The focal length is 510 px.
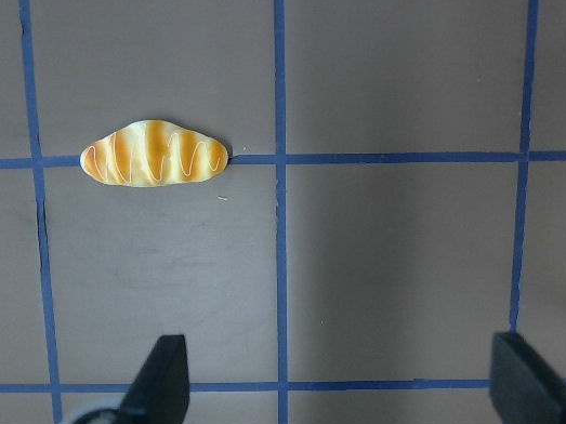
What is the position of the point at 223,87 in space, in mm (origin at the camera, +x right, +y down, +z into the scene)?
(-56, -119, 486)

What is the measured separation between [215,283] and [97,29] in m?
0.267

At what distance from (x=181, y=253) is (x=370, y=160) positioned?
209mm

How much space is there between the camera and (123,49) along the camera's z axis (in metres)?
0.484

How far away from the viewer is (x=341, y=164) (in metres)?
0.492

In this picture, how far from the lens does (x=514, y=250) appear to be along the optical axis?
1.632 feet

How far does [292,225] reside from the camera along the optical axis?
19.75 inches

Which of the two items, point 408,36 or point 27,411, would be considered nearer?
point 408,36

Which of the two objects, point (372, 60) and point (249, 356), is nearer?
point (372, 60)

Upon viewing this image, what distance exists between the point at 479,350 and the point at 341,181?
228mm

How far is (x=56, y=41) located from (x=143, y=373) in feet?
1.485

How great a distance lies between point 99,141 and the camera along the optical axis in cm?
47.4

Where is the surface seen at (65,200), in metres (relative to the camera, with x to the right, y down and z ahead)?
(-0.213, -0.011, 0.506)

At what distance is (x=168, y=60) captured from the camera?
48.4 cm

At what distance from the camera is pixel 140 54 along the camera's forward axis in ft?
1.589

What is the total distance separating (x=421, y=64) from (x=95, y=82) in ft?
1.014

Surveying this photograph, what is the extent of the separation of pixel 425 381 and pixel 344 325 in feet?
0.346

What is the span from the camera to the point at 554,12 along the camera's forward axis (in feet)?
1.530

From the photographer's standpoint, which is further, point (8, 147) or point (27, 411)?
point (27, 411)

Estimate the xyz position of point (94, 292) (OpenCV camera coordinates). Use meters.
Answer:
(-0.190, 0.082, 0.518)

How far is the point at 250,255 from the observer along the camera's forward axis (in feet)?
1.664
